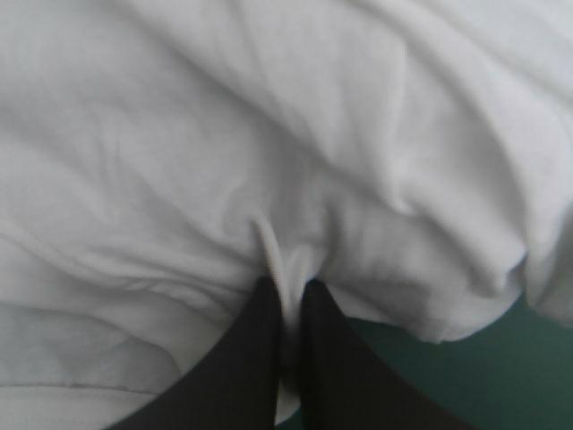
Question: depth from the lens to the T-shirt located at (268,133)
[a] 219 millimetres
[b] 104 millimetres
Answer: [b]

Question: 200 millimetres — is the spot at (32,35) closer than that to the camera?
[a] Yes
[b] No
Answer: [a]

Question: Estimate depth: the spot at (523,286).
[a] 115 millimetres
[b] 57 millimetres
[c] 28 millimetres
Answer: [a]

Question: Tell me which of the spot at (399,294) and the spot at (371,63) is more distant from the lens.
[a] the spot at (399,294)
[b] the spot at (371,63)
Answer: [a]

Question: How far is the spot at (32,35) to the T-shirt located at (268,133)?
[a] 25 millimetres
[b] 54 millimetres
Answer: [b]

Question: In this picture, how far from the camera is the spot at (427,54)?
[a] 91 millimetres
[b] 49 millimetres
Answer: [a]

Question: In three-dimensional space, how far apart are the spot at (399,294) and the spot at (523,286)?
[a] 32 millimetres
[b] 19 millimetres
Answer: [a]

